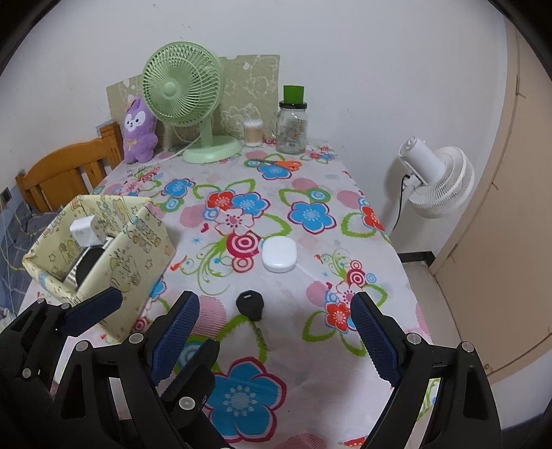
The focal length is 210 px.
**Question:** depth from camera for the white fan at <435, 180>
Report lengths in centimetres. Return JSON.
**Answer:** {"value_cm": 52.2}

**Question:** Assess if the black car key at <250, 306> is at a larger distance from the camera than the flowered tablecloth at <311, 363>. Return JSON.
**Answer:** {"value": true}

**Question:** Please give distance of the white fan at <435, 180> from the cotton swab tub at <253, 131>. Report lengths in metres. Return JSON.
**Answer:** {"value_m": 0.590}

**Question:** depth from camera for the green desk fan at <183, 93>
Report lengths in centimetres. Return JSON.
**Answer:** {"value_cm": 34.2}

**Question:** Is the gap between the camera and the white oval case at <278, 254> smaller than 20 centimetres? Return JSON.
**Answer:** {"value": false}

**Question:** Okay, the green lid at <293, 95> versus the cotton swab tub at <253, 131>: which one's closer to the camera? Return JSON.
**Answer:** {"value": "green lid"}

